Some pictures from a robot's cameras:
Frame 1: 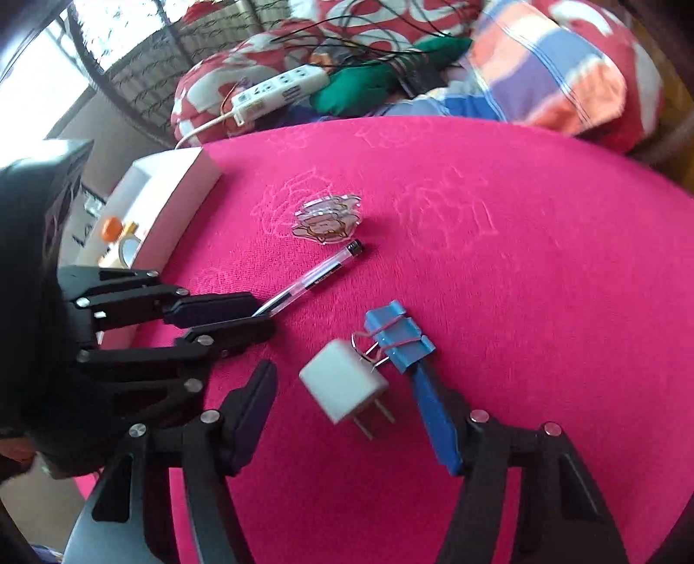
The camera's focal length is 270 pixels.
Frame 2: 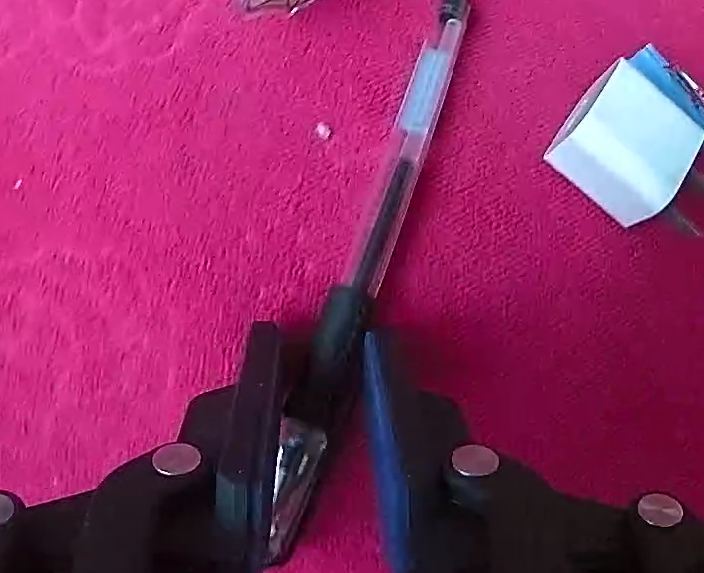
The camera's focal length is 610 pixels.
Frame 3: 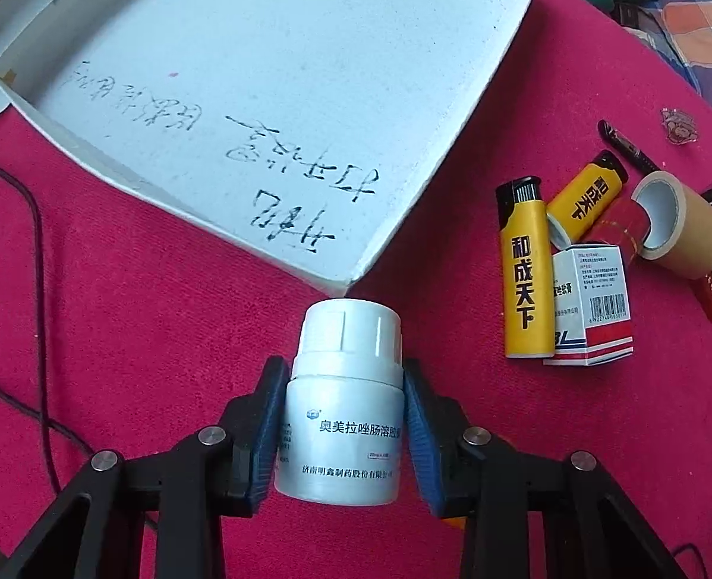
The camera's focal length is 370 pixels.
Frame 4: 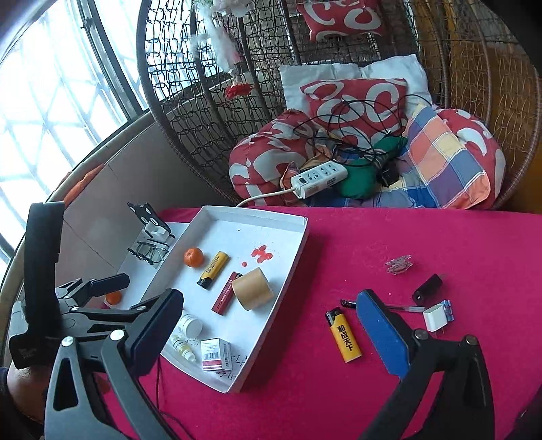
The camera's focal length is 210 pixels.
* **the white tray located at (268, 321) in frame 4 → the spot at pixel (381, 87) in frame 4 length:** 768 mm.
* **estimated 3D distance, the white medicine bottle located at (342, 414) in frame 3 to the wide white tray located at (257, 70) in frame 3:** 167 mm.
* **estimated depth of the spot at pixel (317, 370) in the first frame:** 111 mm.
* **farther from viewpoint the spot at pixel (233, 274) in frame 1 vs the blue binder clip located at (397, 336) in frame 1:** The spot at pixel (233, 274) in frame 1.
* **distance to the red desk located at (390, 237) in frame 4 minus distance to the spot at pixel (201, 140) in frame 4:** -208 mm.
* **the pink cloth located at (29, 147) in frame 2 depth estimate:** 130 mm.
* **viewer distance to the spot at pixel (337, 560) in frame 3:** 131 mm.
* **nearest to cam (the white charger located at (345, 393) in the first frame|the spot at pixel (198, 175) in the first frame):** The white charger located at (345, 393) in the first frame.
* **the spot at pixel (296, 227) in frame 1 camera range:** 156 mm.
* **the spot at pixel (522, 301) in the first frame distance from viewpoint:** 118 mm.
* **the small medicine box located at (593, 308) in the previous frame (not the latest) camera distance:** 128 mm.
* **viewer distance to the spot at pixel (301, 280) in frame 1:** 161 mm.
